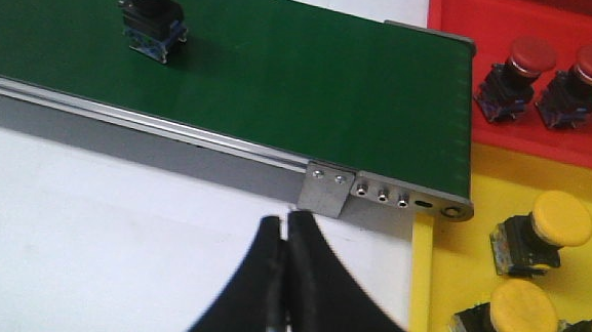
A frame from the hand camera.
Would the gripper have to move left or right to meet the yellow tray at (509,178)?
right
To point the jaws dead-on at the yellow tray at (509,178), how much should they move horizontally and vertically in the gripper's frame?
0.189 m to the right; 0.127 m down
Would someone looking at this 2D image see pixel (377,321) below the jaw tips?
yes
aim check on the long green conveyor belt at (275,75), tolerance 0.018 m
no
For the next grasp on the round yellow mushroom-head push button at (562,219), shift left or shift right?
right
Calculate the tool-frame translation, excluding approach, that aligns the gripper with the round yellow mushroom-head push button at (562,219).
0.179 m to the right; 0.106 m down
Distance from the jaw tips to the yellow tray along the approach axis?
about 0.278 m
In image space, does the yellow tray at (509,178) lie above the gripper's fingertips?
yes
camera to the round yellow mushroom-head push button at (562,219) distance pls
about 0.326 m
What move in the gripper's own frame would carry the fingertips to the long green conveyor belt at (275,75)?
0.007 m to the left; 0.034 m down; 0.272 m forward
